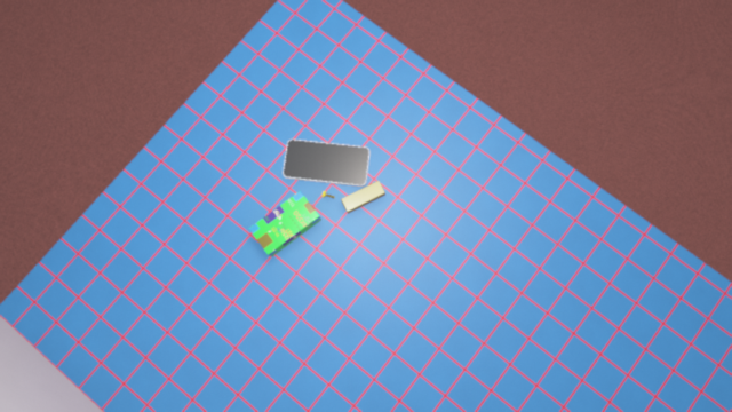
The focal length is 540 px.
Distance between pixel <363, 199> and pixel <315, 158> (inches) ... 5 inches
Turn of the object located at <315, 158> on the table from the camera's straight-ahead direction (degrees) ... 79 degrees
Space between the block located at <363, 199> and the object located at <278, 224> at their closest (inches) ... 2 inches
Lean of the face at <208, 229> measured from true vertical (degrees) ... 90 degrees
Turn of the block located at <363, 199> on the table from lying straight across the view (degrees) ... 27 degrees
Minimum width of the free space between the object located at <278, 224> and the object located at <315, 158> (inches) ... 1 inch
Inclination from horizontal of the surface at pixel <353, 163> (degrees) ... 0 degrees
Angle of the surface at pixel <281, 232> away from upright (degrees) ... 90 degrees
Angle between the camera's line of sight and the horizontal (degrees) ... 79 degrees
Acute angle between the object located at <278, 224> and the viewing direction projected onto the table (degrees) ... 57 degrees
